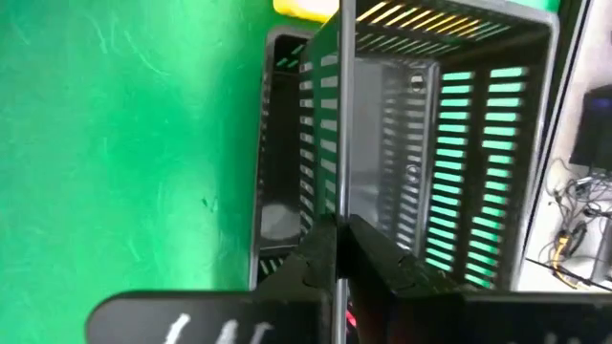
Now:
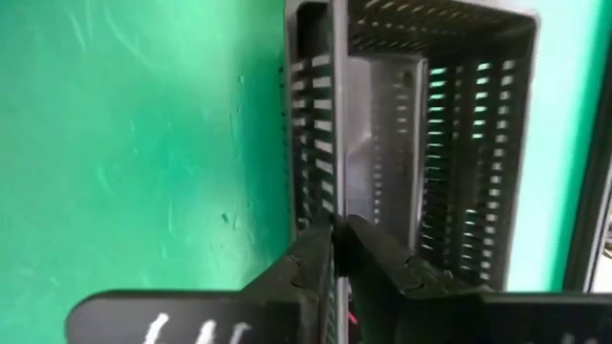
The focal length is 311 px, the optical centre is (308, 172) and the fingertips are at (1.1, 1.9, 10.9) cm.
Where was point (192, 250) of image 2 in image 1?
[174, 227]
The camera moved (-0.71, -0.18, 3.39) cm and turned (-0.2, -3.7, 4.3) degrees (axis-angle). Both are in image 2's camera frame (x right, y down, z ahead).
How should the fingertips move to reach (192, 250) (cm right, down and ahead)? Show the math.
Match in image 1: (174, 227)
Lens distortion: small
Without the rotation = (174, 227) rotated by (0.2, 3.7, -4.3) degrees = (202, 233)
Shift in y = 233 − 250 = -17 px
Pixels from centre = 233 − 172 = 61 px
Depth = (focal length × move down − pixels from centre × move ahead) ÷ shift = (311 × (-0.18) − 61 × 3.39) ÷ (-17) = (-55.98 − 206.79) ÷ (-17) = -262.77 ÷ (-17) = 15.5 cm
Right of the camera = (x − centre x) × depth ÷ focal length = (192 − 308) × 15.5 ÷ 311 = -5.8 cm
Down from the camera = (y − centre y) × depth ÷ focal length = (250 − 172) × 15.5 ÷ 311 = 3.9 cm
From the fingertips = (right, down, depth) − fingertips = (-5.8, 3.9, 15.5) − (1.1, 1.9, 10.9) = (-6.9, 2.0, 4.6) cm
Between the fingers? no
